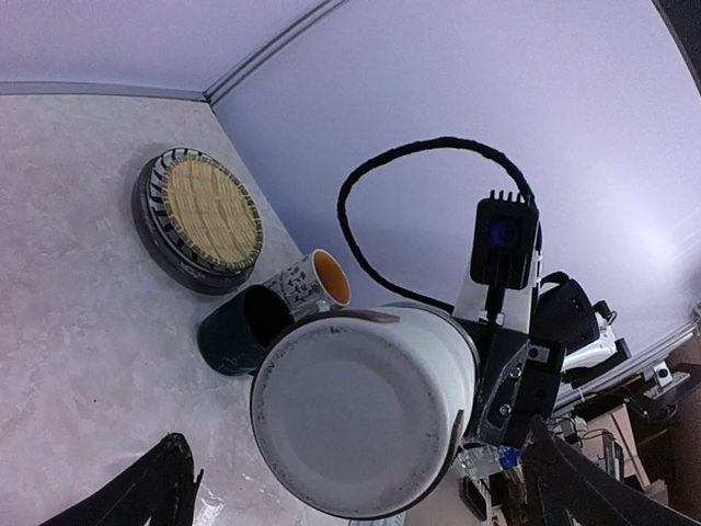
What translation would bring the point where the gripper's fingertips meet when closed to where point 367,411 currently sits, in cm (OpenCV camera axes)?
(0.3, -1.1, 0.4)

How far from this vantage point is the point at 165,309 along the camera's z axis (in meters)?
0.402

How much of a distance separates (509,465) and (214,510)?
88.1 centimetres

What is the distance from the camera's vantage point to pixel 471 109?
2.210ft

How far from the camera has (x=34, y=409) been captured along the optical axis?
219mm

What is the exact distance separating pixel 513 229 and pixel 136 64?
0.598 metres

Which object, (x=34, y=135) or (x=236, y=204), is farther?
(x=236, y=204)

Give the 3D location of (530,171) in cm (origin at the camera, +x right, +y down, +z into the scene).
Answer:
(34.7, -17.9, 68.2)

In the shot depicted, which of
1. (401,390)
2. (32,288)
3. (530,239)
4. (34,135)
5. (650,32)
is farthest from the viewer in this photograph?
(650,32)

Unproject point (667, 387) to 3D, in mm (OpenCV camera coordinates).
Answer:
(743, 290, 665)

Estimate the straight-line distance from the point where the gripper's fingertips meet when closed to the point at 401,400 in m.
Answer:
0.019

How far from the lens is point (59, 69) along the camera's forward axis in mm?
369

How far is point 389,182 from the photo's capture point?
752 millimetres

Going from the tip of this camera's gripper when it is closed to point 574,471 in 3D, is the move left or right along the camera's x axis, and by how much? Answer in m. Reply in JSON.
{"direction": "right", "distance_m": 0.047}

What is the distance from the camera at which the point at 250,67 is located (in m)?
0.724

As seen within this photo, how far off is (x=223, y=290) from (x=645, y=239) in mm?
815

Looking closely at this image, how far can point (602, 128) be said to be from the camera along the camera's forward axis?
62.0 cm

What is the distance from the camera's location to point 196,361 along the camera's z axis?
40.4 cm

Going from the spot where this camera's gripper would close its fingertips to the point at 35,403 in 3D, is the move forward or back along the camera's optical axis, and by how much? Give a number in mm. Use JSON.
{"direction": "forward", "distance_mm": 128}

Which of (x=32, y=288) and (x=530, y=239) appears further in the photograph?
(x=32, y=288)

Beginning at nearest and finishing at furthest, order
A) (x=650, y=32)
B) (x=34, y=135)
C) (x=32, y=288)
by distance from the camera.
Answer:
(x=32, y=288) < (x=34, y=135) < (x=650, y=32)

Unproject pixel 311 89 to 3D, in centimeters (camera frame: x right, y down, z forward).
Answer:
(-8.1, -35.4, 72.9)

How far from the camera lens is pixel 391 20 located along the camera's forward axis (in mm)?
652

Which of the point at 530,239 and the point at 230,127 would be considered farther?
the point at 230,127

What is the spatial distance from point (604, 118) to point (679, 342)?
0.559 metres

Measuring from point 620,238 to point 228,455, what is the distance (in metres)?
0.800

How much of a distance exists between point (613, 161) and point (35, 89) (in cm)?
96.7
